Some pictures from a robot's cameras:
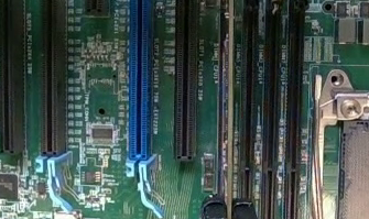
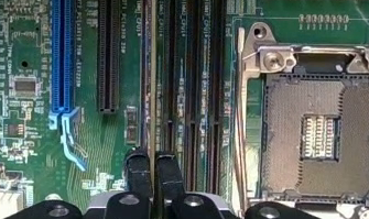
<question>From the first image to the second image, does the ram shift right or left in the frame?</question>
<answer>Left.</answer>
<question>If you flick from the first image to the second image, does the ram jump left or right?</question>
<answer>Left.</answer>
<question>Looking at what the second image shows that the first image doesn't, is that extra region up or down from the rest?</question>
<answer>Down.</answer>
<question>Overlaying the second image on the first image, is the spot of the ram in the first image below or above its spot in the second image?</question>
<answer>Below.</answer>
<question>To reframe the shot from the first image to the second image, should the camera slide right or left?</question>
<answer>Right.</answer>
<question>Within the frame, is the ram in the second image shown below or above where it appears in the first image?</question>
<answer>Above.</answer>
